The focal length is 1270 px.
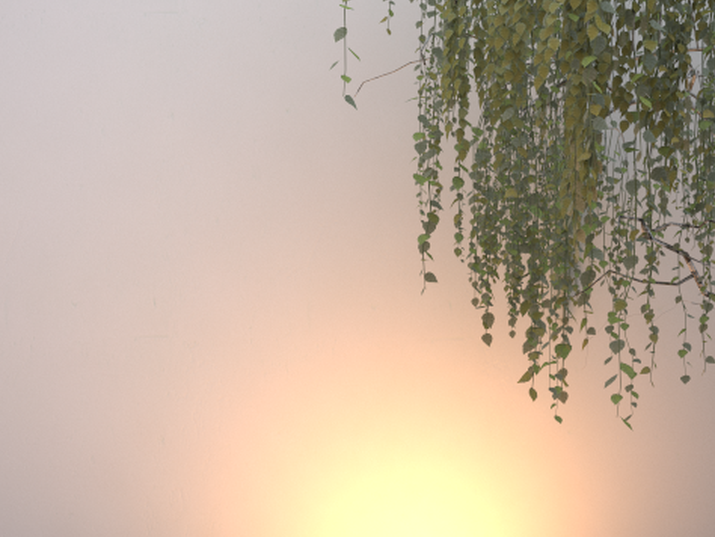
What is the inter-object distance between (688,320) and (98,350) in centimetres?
160

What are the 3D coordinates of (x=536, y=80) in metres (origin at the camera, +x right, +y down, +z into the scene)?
(0.27, -0.29, 1.97)

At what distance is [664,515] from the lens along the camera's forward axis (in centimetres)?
340

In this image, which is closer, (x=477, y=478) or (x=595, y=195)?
(x=595, y=195)

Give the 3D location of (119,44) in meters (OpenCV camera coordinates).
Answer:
(-0.63, -0.60, 3.66)

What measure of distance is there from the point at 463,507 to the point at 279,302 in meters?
0.76

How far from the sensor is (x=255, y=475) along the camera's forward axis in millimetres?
3524

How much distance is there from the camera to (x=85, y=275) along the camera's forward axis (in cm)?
362

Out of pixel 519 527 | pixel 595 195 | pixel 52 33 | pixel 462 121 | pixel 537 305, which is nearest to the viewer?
pixel 595 195

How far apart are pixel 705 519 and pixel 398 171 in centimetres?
130

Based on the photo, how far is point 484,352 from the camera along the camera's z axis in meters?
3.49

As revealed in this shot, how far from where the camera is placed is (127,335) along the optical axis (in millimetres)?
3592

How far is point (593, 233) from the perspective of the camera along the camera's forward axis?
3.50 m

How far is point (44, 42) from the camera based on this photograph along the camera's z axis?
145 inches

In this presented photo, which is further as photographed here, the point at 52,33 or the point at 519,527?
the point at 52,33

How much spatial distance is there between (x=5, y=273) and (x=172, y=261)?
0.43m

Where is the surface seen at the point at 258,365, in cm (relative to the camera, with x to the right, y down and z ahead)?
(-25, 27, 355)

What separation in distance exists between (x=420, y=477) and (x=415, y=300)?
0.48 meters

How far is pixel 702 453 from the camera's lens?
11.2 feet

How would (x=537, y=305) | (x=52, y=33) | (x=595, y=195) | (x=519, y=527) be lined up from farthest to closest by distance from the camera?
(x=52, y=33) > (x=519, y=527) > (x=537, y=305) > (x=595, y=195)

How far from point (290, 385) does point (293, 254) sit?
0.36 m

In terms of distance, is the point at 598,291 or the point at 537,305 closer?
the point at 537,305

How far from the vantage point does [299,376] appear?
3.54 meters
